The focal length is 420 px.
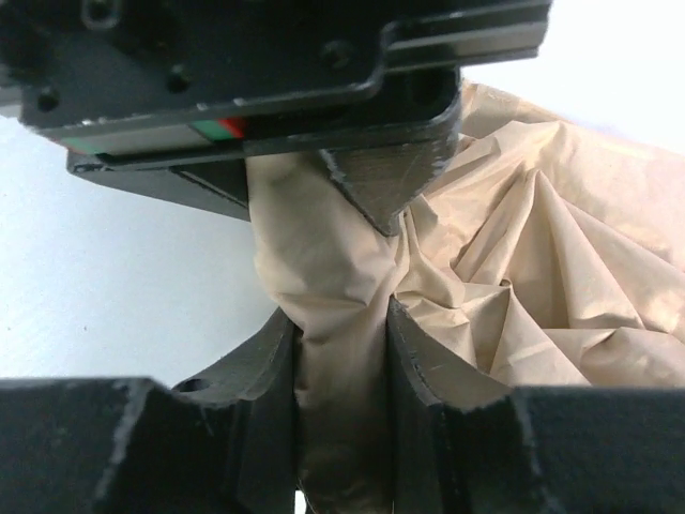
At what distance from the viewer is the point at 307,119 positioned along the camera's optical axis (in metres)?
0.063

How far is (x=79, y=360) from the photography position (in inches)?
5.24

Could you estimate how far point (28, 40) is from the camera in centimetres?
5.9

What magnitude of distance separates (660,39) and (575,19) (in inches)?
3.37

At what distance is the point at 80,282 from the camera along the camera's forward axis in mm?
133

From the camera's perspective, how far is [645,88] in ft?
0.888

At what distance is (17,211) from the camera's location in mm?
126

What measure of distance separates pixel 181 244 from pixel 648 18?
32.0cm

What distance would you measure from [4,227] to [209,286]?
63 millimetres

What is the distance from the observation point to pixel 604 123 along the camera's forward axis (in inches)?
9.91

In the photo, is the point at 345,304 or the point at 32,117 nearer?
the point at 32,117

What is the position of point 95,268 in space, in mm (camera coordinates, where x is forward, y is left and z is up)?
(135, 83, -4)

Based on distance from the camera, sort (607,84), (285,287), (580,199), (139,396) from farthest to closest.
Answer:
(607,84), (580,199), (285,287), (139,396)

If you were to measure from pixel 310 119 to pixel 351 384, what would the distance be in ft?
0.256

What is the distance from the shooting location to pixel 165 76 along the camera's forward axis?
5.7cm

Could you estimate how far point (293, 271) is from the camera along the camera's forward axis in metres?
0.117

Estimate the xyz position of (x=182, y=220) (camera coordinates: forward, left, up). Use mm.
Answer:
(147, 59, 13)

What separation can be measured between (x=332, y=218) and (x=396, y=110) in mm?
57

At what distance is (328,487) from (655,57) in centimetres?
32.8

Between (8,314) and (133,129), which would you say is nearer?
(133,129)

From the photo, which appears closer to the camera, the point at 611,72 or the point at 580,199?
the point at 580,199

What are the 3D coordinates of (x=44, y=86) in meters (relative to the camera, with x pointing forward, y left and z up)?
(0.060, 0.044, 0.025)

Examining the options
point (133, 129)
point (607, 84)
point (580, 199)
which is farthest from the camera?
point (607, 84)
